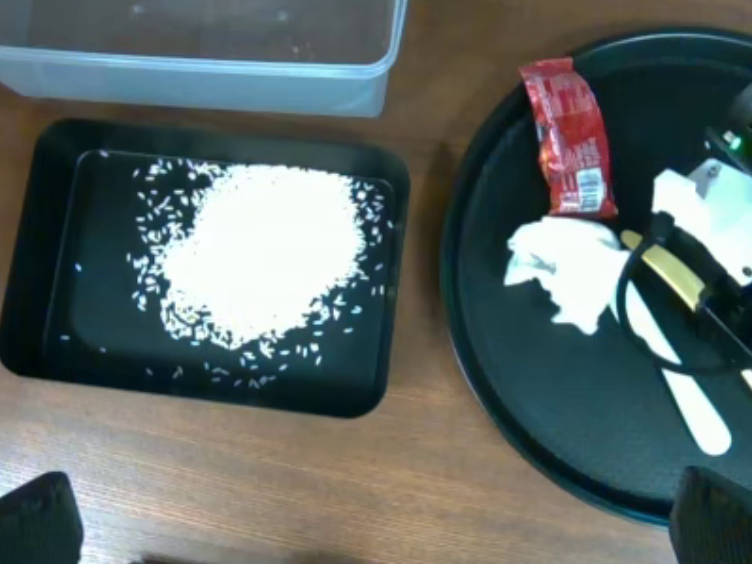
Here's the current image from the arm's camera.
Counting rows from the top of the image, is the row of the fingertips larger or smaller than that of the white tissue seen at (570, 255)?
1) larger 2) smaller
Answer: 1)
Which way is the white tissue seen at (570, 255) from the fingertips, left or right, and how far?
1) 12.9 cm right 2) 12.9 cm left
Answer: 1)
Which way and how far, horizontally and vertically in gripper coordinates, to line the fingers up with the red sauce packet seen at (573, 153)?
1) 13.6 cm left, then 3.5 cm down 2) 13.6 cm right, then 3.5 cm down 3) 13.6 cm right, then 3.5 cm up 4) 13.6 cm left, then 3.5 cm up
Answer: 2)
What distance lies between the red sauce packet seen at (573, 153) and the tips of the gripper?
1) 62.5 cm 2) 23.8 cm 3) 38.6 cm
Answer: 3)
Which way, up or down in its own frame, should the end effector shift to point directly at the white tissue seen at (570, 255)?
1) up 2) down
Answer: 2)
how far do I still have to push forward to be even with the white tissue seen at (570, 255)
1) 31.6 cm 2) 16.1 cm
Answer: 1)
